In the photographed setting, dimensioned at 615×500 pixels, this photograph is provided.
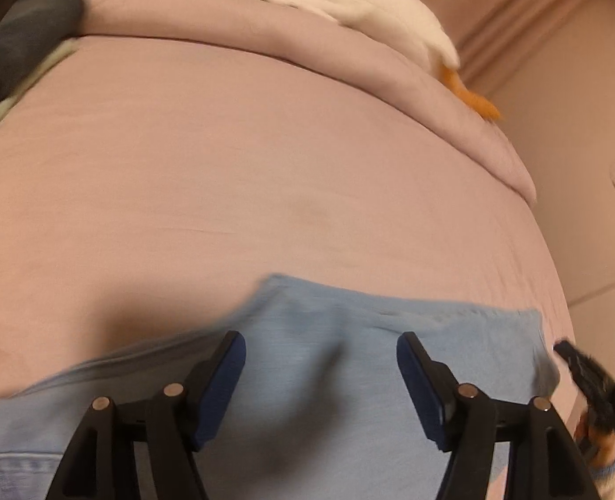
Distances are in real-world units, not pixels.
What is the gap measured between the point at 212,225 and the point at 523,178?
83.8 centimetres

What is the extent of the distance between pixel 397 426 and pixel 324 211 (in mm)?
176

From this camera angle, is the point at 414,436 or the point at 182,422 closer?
the point at 182,422

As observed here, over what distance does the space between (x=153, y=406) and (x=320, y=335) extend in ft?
0.374

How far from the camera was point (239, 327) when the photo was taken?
0.143 m

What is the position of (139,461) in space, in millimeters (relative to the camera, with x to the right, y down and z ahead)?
(-86, 101, 82)

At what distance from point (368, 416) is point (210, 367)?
116 millimetres

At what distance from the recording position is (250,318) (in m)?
0.148

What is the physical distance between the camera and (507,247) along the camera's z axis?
38.3 cm

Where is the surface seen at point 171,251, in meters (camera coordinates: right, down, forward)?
(-0.083, 0.000, 0.151)

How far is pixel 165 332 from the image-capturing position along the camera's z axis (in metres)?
0.127

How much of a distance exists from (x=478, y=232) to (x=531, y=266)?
0.220 metres

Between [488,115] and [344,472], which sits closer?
[344,472]

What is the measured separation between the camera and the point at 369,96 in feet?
1.347

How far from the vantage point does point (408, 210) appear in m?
0.282

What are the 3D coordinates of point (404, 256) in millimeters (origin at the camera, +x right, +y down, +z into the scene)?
(90, 5, 241)

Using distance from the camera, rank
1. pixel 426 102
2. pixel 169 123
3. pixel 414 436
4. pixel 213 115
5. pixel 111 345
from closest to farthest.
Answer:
pixel 111 345, pixel 414 436, pixel 169 123, pixel 213 115, pixel 426 102

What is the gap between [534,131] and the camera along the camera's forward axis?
2.923 feet

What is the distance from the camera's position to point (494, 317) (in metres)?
0.260

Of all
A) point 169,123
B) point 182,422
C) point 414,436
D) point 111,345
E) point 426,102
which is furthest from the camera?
point 426,102

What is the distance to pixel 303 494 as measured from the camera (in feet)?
0.343

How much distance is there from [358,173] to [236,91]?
0.166 metres
